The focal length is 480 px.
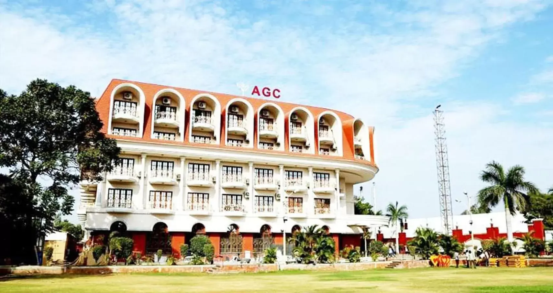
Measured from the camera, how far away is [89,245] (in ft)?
117

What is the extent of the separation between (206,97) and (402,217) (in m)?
31.5

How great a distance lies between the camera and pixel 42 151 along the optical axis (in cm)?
2514

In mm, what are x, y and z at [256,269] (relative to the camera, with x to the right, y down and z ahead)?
(-1255, 7583, 29328)

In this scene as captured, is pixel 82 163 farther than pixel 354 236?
No

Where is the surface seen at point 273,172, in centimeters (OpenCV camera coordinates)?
(-23, 236, 4269)

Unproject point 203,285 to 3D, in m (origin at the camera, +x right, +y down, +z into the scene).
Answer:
(-3.04, 5.80, 19.81)

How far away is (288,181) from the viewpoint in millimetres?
42906

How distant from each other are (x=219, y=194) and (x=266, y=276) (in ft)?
48.1

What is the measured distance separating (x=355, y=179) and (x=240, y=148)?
47.8ft

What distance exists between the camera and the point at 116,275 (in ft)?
84.3

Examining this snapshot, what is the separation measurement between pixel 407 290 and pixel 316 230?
803 inches

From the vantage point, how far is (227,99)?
1686 inches

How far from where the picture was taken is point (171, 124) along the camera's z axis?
39656mm

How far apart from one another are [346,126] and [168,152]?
17775 mm

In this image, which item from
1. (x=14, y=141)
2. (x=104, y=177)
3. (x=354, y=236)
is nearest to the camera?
(x=14, y=141)

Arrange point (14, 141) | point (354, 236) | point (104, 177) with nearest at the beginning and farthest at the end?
point (14, 141) < point (104, 177) < point (354, 236)

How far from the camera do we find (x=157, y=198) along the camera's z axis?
3838cm

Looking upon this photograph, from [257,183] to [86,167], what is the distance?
58.4 feet

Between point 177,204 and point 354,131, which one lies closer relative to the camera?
point 177,204

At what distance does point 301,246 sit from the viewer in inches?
1267

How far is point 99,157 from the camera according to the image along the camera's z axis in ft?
86.2
